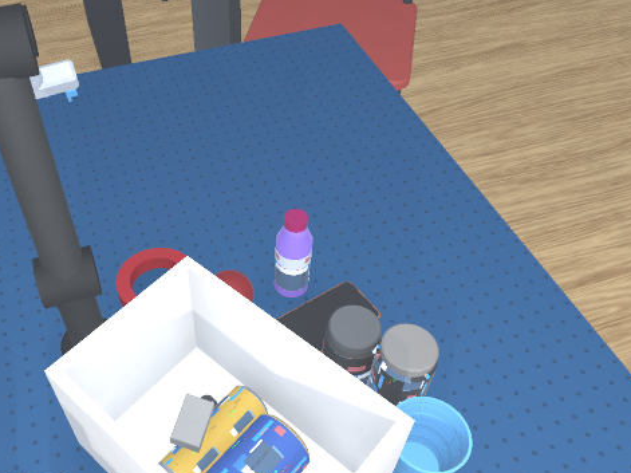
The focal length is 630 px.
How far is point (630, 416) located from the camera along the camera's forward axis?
82.0cm

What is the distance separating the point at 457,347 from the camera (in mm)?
864

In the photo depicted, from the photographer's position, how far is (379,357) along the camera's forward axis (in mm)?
703

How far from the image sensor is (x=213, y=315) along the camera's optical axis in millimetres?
731

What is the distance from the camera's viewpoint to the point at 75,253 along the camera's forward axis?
0.648 metres

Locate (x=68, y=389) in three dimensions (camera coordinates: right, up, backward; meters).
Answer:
(-0.238, -0.149, -0.590)

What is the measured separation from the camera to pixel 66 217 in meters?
0.616

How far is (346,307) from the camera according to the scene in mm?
766

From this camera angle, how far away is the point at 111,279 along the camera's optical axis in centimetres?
89.1

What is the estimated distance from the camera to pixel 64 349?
2.523ft
